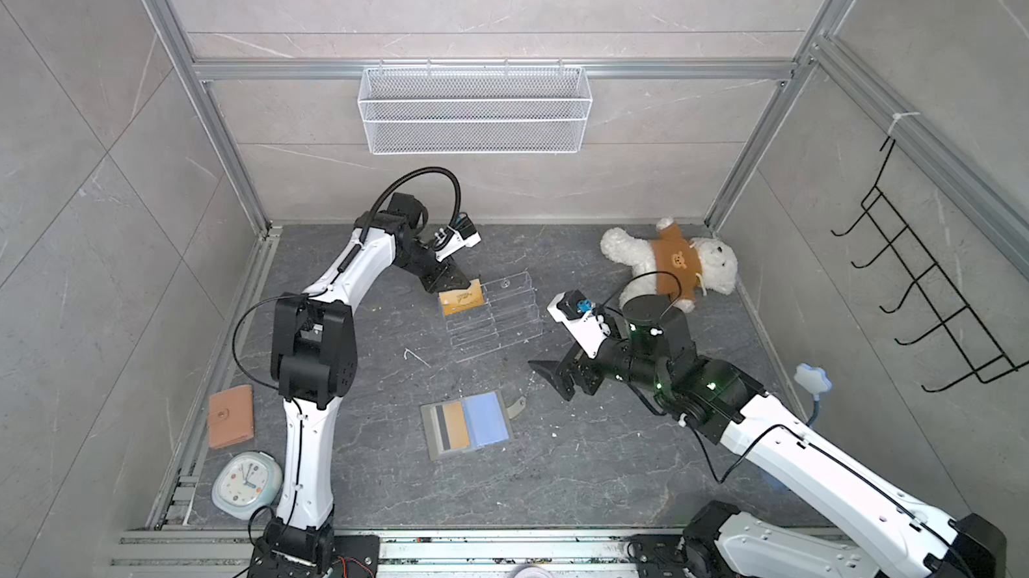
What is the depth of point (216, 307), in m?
1.060
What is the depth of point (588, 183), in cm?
118.3
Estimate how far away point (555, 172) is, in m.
1.154
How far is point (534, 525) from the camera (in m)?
0.793
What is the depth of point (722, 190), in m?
1.194
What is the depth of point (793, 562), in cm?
54.4
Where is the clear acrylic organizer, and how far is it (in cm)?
(510, 313), 101.9 cm
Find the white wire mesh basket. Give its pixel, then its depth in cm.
(419, 116), 90.0 cm
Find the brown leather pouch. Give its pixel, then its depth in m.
(231, 409), 0.895 m
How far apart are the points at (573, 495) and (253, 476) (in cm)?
55.3
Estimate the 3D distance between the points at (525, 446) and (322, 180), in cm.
76.5
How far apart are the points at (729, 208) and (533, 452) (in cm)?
81.5
